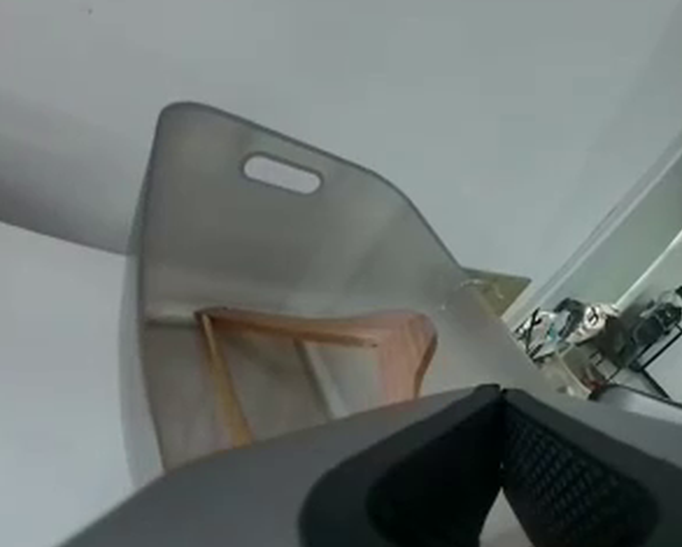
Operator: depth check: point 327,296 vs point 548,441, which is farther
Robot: point 327,296
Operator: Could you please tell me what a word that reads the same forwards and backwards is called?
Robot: It is called a palindrome.
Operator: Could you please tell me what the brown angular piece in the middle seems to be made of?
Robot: It looks like wood.
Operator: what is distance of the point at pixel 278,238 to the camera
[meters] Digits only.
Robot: 0.418
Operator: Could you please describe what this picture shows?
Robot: A tilted wrist-camera view shows a grey chair-like shell with an oval slot near its top, an angular brown wooden-looking piece resting in it, dark gripper fingers in the foreground, and some clutter off to the right.
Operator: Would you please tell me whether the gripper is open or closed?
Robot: The gripper appears to be closed, as its dark fingertips are meeting.
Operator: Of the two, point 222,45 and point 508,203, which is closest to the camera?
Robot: point 222,45
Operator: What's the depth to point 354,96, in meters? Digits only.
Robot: 0.512
